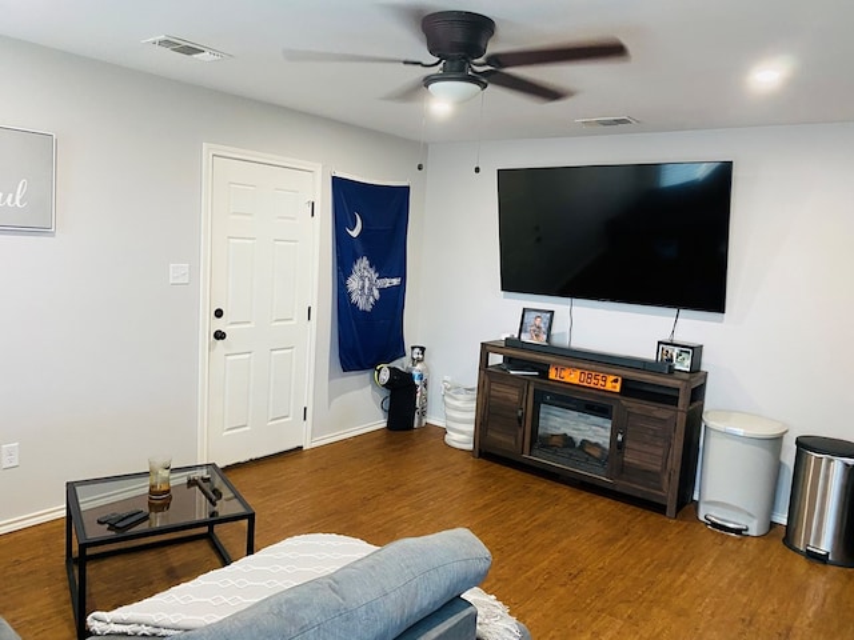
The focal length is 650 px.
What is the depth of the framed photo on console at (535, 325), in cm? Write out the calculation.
Opposite edges: (538, 308), (533, 342)
Real span ~ 26.0 cm
Span in the image = sqrt((538 - 533)**2 + (342 - 308)**2) = 34 px
Depth = focal length * real span / span in the image = 650 * 26.0 / 34 = 497.1 cm
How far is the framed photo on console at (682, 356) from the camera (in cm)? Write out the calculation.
Opposite edges: (656, 353), (702, 359)
Real span ~ 29.5 cm
Span in the image = sqrt((702 - 656)**2 + (359 - 353)**2) = 46 px
Depth = focal length * real span / span in the image = 650 * 29.5 / 46 = 416.8 cm
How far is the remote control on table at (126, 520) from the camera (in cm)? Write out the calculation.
Opposite edges: (111, 530), (147, 512)
Real span ~ 16.1 cm
Span in the image = sqrt((147 - 111)**2 + (530 - 512)**2) = 40 px
Depth = focal length * real span / span in the image = 650 * 16.1 / 40 = 261.6 cm
